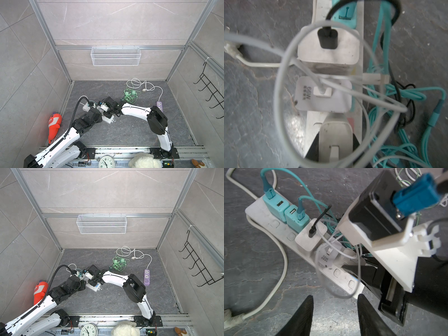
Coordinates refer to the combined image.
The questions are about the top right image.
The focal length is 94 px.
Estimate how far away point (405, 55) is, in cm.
17.0
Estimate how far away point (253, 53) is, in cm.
17.9
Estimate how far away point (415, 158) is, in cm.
14.4
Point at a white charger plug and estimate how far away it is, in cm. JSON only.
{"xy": [335, 131], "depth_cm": 7.2}
